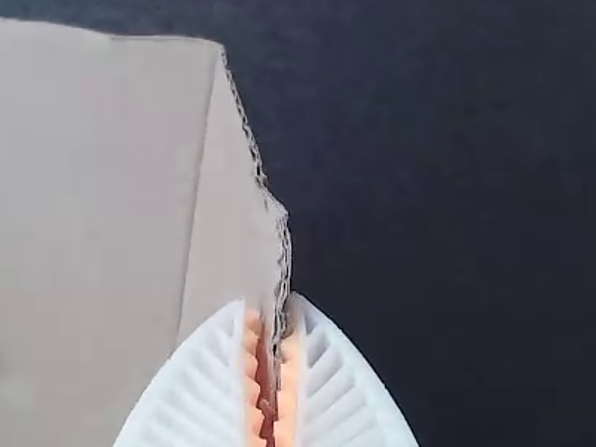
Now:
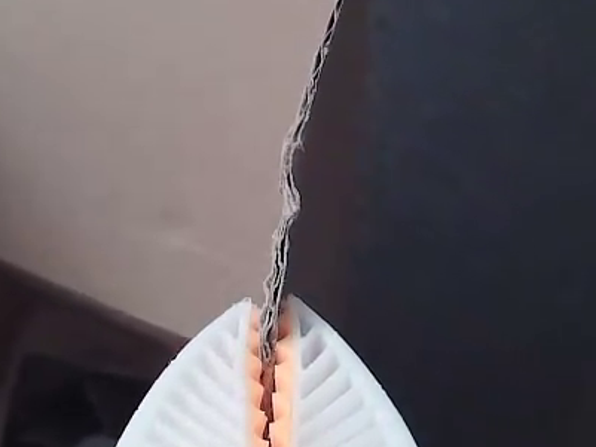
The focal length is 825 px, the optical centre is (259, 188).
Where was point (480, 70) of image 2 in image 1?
[357, 148]
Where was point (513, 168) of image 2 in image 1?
[396, 263]
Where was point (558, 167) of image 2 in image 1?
[447, 258]
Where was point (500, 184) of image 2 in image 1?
[381, 283]
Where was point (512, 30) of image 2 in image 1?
[393, 97]
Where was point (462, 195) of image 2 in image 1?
[339, 298]
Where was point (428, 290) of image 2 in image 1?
hidden
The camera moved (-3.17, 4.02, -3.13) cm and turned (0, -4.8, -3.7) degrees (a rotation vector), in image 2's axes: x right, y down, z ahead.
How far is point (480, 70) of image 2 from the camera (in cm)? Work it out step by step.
In image 1: (357, 148)
Lens distortion: too large to triangulate
Depth by eye ≈ 35.2 cm
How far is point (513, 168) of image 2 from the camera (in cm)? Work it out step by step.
In image 1: (396, 263)
Lens distortion: too large to triangulate
Depth by eye ≈ 32.7 cm
